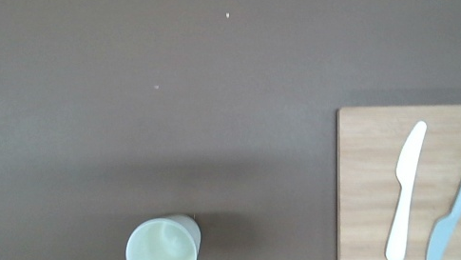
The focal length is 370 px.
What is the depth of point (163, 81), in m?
0.465
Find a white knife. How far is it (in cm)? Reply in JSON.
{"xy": [412, 149], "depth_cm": 44.2}
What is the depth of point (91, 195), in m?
0.474
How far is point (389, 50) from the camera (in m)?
0.454
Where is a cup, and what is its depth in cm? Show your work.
Position in the image: (163, 247)
Opposite edges: (125, 252), (198, 252)
Span in the image = 198 - 125 = 73 px
Real span ≈ 7.7 cm
Distance = focal length × real span / span in the image = 370 × 7.7 / 73 = 39.0 cm
